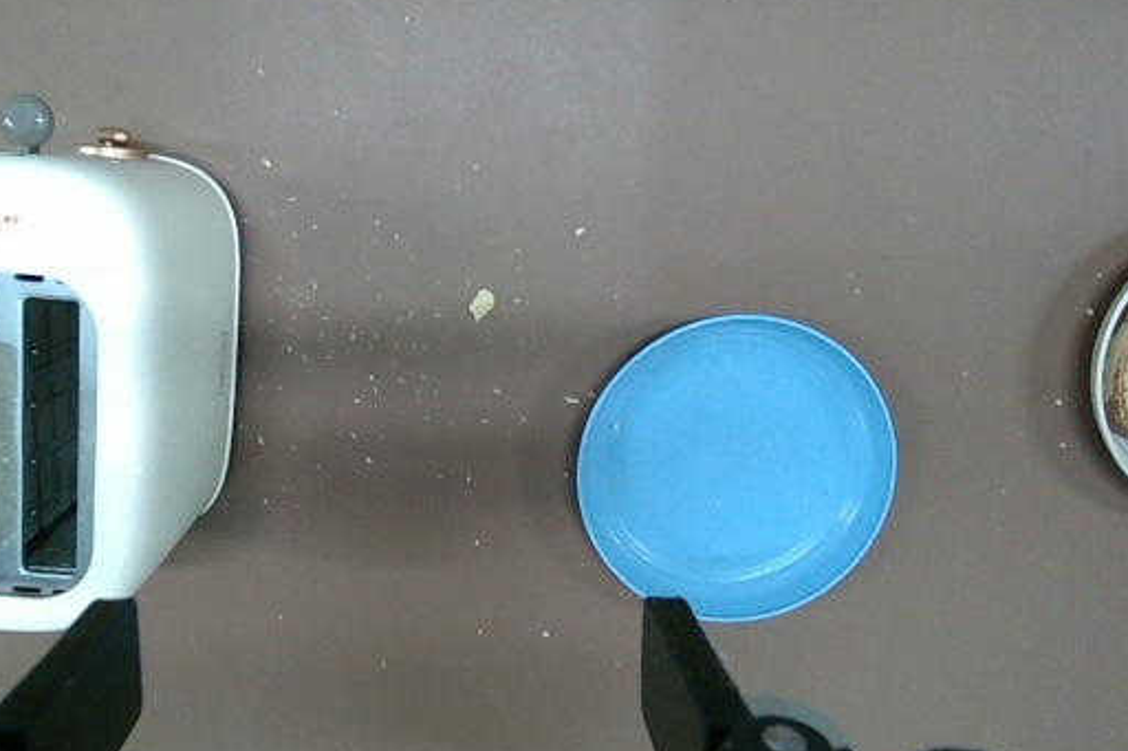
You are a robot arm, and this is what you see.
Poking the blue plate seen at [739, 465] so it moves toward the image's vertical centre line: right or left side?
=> right
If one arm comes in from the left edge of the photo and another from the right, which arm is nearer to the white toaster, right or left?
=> left
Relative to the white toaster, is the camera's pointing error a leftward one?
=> no
